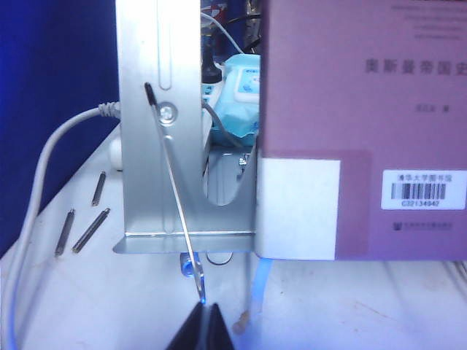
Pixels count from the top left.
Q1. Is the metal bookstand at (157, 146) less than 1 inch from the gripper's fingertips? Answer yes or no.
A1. No.

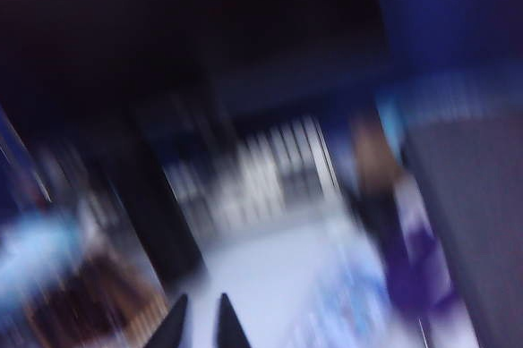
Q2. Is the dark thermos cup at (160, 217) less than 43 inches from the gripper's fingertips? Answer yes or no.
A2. Yes.

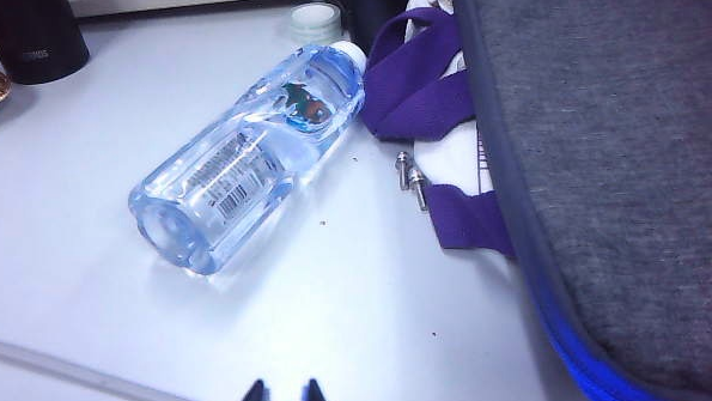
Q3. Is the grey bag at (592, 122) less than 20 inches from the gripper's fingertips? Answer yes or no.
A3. Yes.

